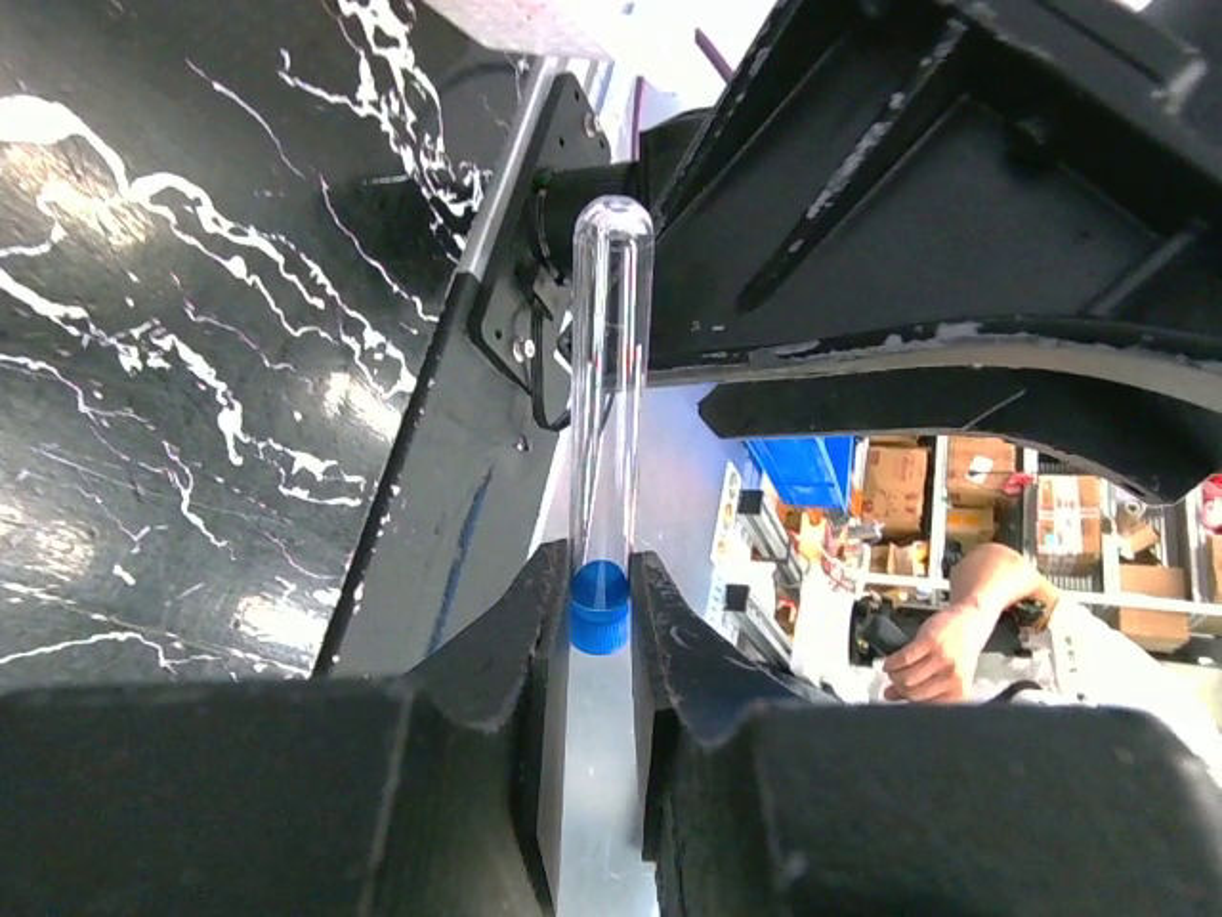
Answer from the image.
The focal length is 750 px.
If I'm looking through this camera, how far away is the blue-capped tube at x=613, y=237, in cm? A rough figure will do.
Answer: 12 centimeters
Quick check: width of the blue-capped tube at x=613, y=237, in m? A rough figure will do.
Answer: 0.01 meters
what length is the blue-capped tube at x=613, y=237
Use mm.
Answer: 81 millimeters
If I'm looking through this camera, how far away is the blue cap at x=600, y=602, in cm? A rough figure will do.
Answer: 14 centimeters
